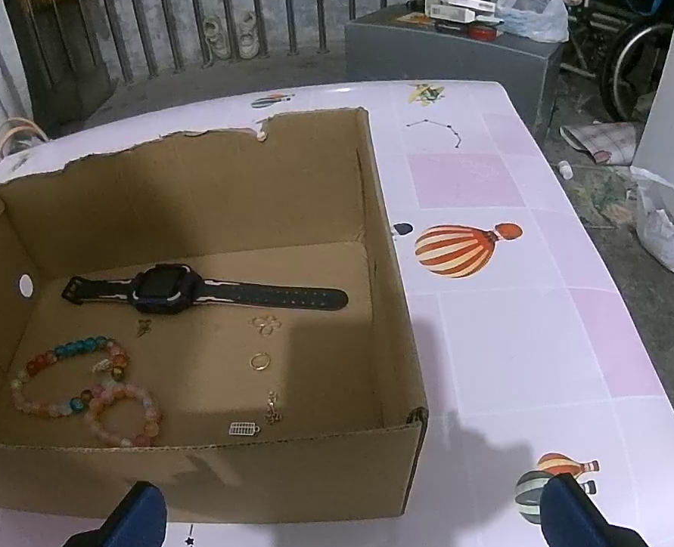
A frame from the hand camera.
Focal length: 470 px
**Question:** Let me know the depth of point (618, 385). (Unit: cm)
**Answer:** Around 25.1 centimetres.

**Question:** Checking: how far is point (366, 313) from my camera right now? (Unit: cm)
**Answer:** 30.1 centimetres.

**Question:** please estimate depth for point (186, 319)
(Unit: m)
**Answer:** Somewhere near 0.309 metres.

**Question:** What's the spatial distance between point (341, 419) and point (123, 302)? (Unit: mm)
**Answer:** My estimate is 189 millimetres.

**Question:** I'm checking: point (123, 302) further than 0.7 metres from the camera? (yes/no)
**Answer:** no

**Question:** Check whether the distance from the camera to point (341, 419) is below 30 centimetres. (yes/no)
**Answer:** yes

